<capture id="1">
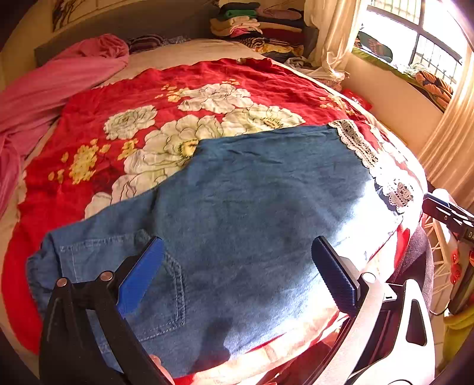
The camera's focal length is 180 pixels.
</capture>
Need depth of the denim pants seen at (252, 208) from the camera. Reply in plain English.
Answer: Roughly 178 millimeters.
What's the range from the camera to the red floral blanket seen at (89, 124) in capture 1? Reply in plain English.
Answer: Approximately 277 millimeters.
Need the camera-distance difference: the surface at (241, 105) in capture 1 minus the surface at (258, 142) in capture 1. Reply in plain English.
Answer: Looks like 96 millimeters.
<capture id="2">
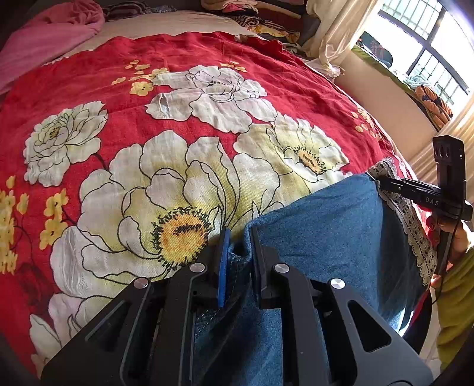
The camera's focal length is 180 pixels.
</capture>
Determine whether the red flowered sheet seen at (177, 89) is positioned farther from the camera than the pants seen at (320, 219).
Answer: Yes
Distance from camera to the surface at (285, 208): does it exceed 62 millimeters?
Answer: Yes
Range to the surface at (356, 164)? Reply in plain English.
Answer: Looks like 199 millimeters.
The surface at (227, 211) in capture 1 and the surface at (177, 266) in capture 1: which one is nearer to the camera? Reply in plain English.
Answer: The surface at (177, 266) in capture 1 is closest.
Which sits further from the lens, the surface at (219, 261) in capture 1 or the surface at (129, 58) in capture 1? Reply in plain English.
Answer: The farther one is the surface at (129, 58) in capture 1.
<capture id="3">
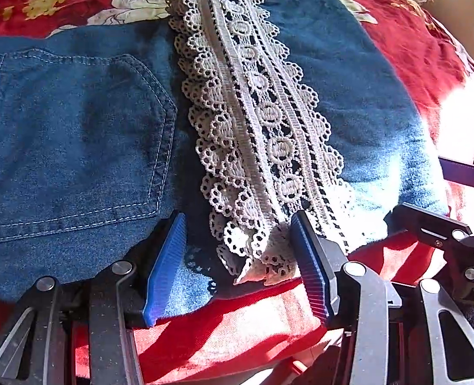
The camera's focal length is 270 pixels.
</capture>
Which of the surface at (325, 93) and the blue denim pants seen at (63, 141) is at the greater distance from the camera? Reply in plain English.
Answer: I'd go with the surface at (325, 93).
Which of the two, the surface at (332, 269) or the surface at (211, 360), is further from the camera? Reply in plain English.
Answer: The surface at (211, 360) is the more distant one.
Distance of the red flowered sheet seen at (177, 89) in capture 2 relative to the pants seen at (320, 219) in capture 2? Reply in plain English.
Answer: approx 196 millimeters
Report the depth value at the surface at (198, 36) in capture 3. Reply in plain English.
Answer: It's roughly 133 millimeters from the lens.
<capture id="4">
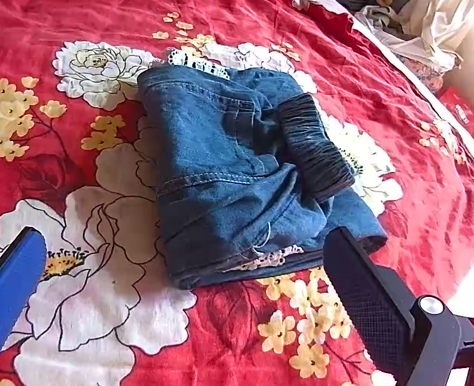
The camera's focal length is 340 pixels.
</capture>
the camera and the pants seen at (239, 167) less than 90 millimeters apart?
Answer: No
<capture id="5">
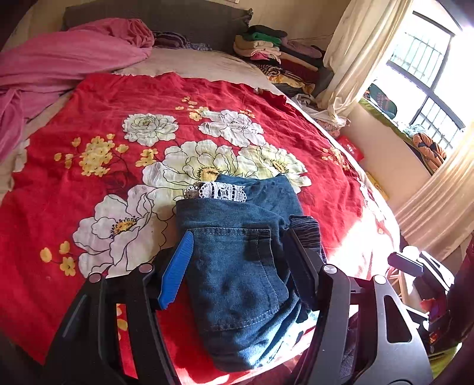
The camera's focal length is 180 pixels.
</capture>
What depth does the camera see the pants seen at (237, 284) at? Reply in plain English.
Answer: 148 millimeters, roughly.
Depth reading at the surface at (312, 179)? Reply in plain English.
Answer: Estimated at 352 millimeters.
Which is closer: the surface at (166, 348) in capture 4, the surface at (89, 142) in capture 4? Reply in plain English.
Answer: The surface at (166, 348) in capture 4 is closer to the camera.
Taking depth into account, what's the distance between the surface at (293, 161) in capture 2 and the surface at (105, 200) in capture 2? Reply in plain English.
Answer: Just about 165 millimeters.
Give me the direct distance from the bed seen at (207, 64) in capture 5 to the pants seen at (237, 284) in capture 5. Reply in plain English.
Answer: I get 1147 millimeters.
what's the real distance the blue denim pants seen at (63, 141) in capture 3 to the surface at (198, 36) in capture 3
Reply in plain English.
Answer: About 95 millimeters apart.
